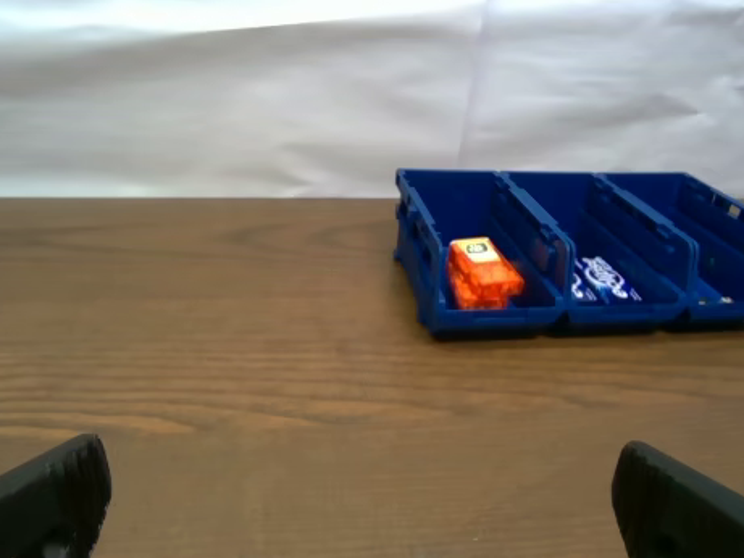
Is the orange box at column 484, row 278 on the left or right of the gripper as seen in the photo? Use a full sentence. To bring the tool in line with the orange box at column 484, row 278, nudge it right.
How far ahead of your fingertips is the orange box at column 484, row 278, counting only the way the gripper faces? Use a full sentence. Along the gripper's pointing direction, the orange box at column 484, row 278 lies ahead of the fingertips by 11.5 in.
